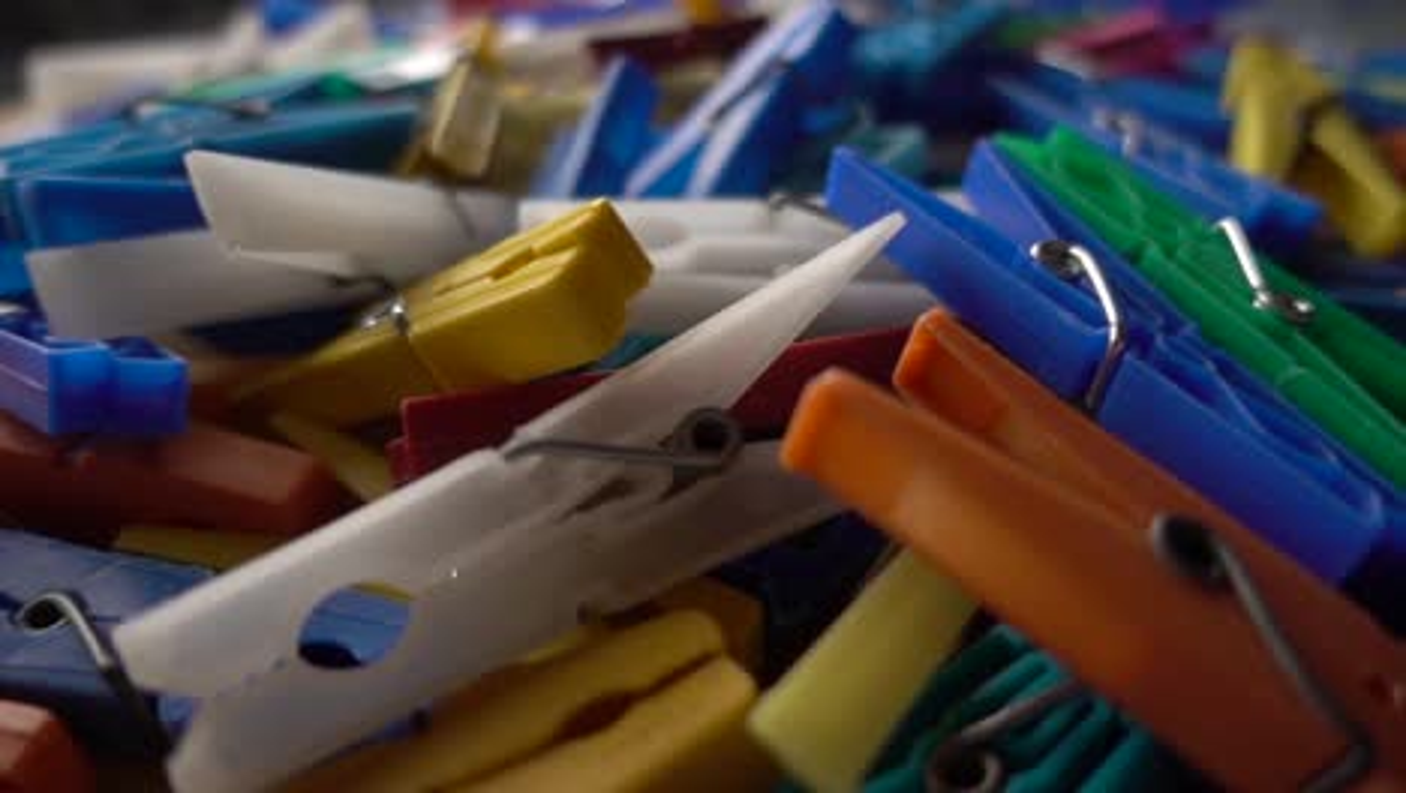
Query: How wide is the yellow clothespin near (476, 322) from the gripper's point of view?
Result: around 1.2 centimeters
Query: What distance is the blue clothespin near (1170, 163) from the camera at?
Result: around 26.6 centimeters
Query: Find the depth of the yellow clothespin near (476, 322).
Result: around 19.1 centimeters
